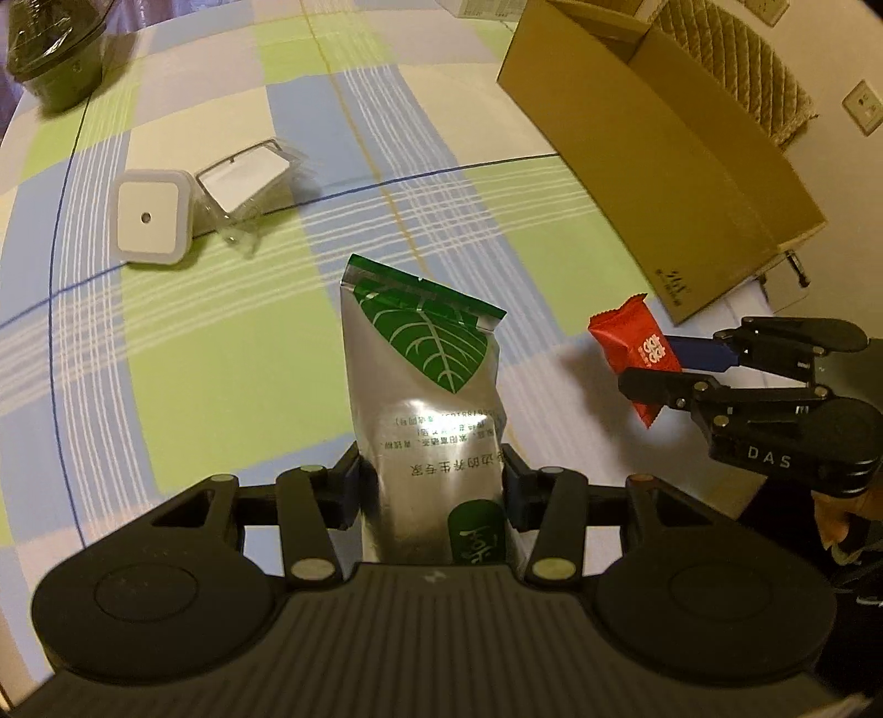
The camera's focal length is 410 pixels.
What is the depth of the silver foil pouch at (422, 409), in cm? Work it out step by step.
Actual span ≈ 5.3 cm
Edges: (352, 414), (501, 405)
Apparent span = √((501 − 352)² + (414 − 405)²) = 149 px
Depth = focal length × actual span ÷ apparent span = 410 × 5.3 ÷ 149 = 14.6 cm
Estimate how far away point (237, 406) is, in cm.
22.7
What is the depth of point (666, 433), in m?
0.284
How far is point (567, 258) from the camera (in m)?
0.323
